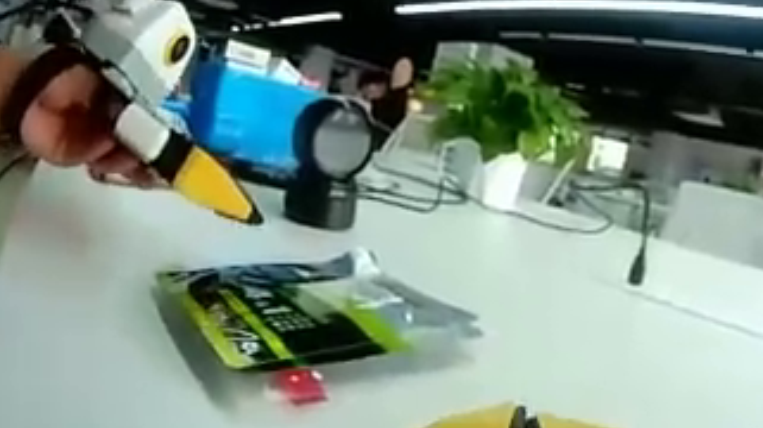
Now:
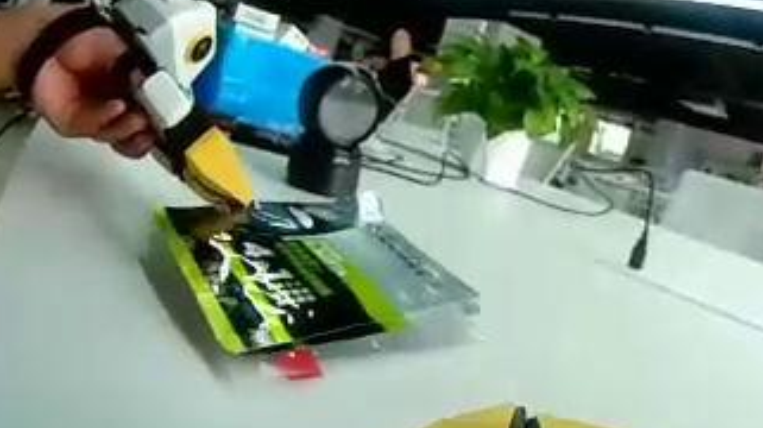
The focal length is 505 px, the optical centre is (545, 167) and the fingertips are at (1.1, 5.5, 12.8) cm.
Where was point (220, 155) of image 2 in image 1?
[214, 180]
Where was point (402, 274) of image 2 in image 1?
[401, 299]
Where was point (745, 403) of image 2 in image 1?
[744, 411]
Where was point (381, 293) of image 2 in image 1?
[381, 318]
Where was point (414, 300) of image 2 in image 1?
[414, 324]
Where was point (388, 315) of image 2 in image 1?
[389, 338]
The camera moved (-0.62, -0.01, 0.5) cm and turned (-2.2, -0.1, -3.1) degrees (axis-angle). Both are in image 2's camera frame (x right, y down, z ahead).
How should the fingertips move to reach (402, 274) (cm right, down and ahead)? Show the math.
Match in image 1: (401, 299)
Lens distortion: small
Corrected for the turn = (401, 299) rotated by (2.2, 0.1, 3.1) degrees = (397, 271)
Shift in x = 397 − 402 = -5 px, too small to triangulate
Depth ≈ 26.8 cm
Right of the camera ≈ -7.9 cm
Down from the camera ≈ 6.0 cm
Offset = (right, down, depth) − fingertips = (-7.9, 6.0, 26.8) − (1.1, 5.5, 12.8) = (-9.0, 0.5, 14.0) cm
Is that point where the fingertips would close? no
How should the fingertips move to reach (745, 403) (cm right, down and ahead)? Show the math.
Match in image 1: (744, 411)
Lens distortion: too large to triangulate
Depth ≈ 26.7 cm
Right of the camera ≈ 12.2 cm
Down from the camera ≈ 14.4 cm
Offset = (right, down, depth) − fingertips = (12.2, 14.4, 26.7) − (1.1, 5.5, 12.8) = (11.1, 8.9, 13.9) cm
Is that point where the fingertips would close? no
